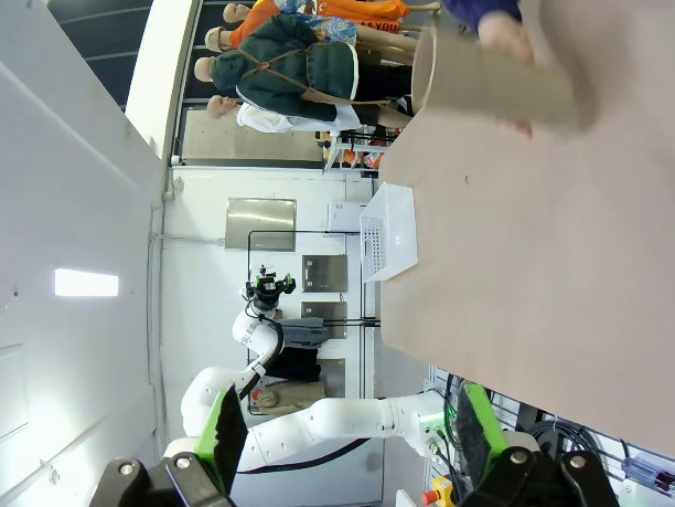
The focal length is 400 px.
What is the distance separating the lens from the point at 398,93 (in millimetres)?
2079

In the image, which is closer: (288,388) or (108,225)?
(108,225)

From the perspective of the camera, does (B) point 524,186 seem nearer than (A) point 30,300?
Yes

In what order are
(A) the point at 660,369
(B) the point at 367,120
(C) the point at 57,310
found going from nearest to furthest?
(A) the point at 660,369 → (C) the point at 57,310 → (B) the point at 367,120

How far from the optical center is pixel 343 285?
4.156 meters

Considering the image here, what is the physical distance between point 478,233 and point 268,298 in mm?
724

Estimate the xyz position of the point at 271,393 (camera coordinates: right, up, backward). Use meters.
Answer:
(-0.660, -1.393, -3.808)

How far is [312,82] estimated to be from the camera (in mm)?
1951

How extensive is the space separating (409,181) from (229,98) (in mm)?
1725

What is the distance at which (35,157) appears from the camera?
1584 mm

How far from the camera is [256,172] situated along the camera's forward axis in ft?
13.609

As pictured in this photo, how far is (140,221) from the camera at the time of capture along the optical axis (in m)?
3.308

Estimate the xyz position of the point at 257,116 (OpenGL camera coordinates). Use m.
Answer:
(-0.466, 0.800, -2.225)

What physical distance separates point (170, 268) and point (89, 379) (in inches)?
69.82

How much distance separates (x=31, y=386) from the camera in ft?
5.010

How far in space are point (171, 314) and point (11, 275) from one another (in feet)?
8.154

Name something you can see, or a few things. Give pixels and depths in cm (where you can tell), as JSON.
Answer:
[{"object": "basket", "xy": [386, 229]}, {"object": "cup", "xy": [491, 82], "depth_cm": 37.1}]

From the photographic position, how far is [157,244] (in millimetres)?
3696
